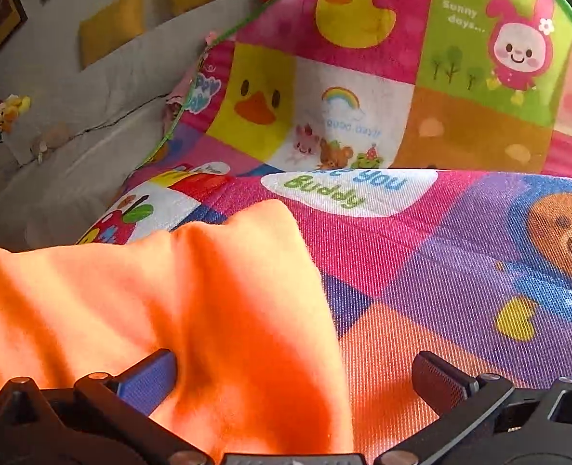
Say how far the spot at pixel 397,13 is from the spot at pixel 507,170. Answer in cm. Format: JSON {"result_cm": 23.2}
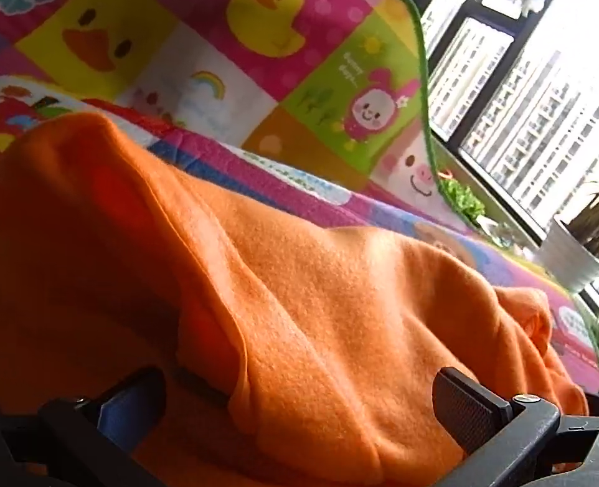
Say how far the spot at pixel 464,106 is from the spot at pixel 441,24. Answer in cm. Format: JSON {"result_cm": 83.0}
